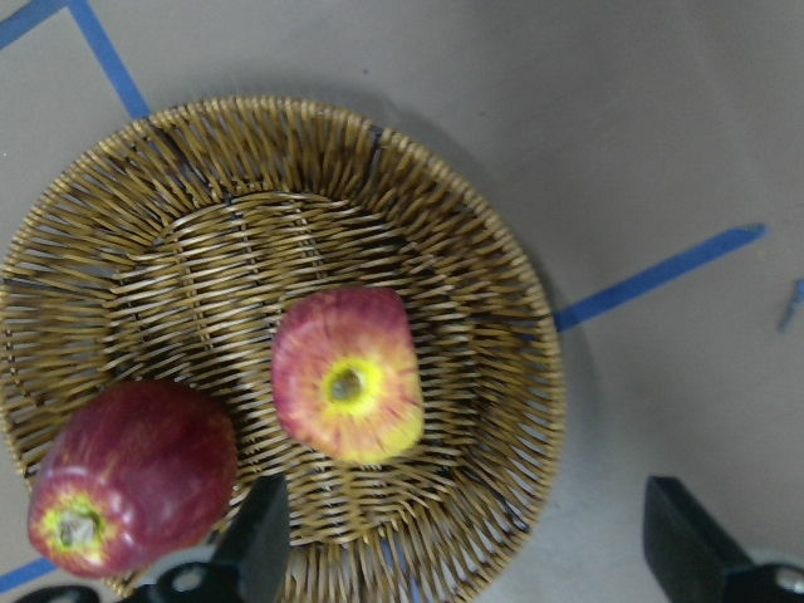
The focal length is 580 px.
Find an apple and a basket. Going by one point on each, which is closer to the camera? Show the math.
Apple: at (344, 369), depth ≈ 21.8 cm
Basket: at (157, 264), depth ≈ 27.0 cm
Compare the depths: 21.8 < 27.0
Closer to the camera: apple
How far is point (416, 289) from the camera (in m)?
0.27
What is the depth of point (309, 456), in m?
0.29
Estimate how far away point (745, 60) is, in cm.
24.9
